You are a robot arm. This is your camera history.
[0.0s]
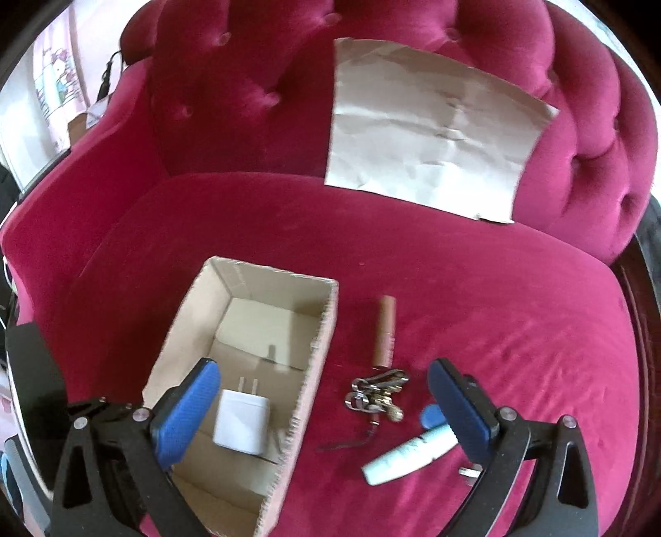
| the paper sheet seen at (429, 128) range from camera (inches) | 11 |
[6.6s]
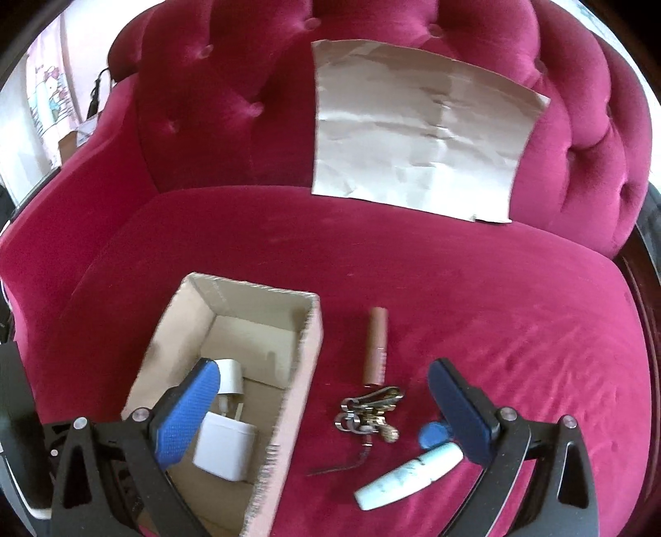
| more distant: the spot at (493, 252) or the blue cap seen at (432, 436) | spot at (493, 252) |
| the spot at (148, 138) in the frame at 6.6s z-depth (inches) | 14 |
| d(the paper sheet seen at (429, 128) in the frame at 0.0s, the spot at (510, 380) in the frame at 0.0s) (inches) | 13 |
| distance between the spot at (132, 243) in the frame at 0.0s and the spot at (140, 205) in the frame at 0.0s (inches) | 4 |
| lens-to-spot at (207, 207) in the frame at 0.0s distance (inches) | 14 |
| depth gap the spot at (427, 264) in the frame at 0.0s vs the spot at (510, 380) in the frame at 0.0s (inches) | 3 |
